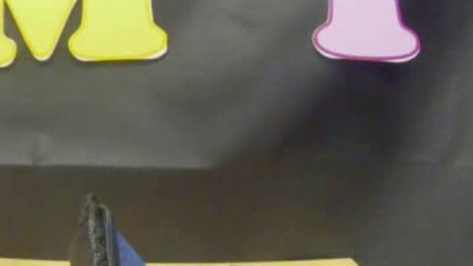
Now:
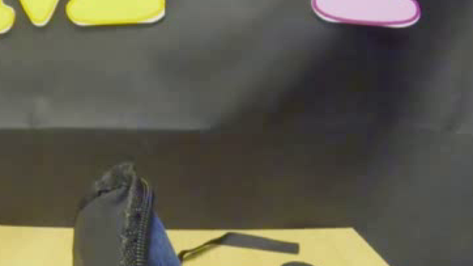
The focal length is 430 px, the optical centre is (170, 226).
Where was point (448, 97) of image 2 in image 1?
[446, 129]
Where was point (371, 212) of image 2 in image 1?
[370, 244]
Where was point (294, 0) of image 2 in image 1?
[296, 35]
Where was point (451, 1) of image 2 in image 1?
[449, 31]
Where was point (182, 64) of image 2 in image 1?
[184, 102]
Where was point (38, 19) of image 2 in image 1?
[40, 53]
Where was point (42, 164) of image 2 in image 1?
[46, 199]
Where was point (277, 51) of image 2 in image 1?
[279, 88]
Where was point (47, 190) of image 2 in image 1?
[51, 224]
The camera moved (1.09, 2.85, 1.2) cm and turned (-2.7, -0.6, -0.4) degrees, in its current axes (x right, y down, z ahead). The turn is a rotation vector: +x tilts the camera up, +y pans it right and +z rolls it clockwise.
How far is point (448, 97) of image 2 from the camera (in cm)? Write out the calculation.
Match in image 1: (446, 129)
Lens distortion: too large to triangulate
Depth by eye ≈ 51.4 cm
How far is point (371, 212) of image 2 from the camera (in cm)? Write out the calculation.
Match in image 1: (370, 244)
Lens distortion: too large to triangulate
Depth by eye ≈ 64.3 cm
